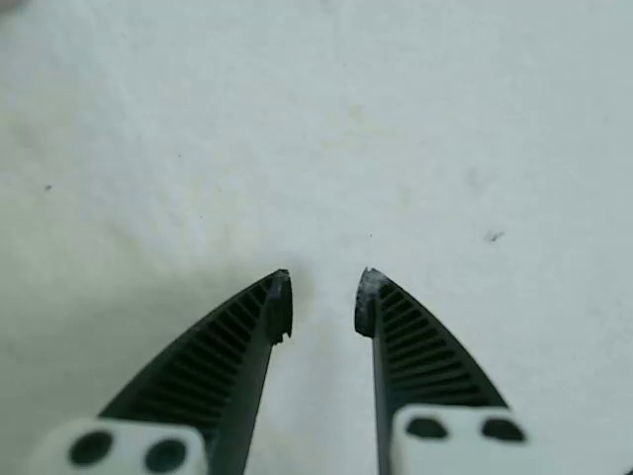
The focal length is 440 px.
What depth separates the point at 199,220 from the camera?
142 mm

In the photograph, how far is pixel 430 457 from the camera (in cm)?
7.5

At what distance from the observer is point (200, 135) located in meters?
0.144

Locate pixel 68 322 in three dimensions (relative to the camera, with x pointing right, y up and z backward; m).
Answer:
(-0.075, -0.024, -0.129)

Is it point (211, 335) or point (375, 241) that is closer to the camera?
point (211, 335)

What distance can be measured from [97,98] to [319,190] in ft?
0.243

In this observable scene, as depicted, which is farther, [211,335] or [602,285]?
[602,285]

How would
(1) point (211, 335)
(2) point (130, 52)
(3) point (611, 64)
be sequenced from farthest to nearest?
1. (3) point (611, 64)
2. (2) point (130, 52)
3. (1) point (211, 335)

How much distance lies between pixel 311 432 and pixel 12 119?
133mm

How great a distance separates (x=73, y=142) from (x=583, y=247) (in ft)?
0.630

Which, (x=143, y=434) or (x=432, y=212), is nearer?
(x=143, y=434)

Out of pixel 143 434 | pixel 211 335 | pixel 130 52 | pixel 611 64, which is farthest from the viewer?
pixel 611 64

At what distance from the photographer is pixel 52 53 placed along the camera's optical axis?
0.434 feet

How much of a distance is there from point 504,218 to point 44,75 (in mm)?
164

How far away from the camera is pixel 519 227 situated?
0.177 m

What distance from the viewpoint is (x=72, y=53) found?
0.439 feet

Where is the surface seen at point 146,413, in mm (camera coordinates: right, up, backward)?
(-32, -31, -78)

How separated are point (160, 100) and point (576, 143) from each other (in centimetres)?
16.3

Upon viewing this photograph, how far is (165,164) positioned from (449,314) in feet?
0.370

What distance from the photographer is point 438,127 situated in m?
0.169

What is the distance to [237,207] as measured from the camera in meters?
0.146

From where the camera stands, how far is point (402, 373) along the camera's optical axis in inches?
3.88

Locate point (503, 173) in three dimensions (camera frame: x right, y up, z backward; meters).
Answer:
(0.069, 0.025, -0.176)
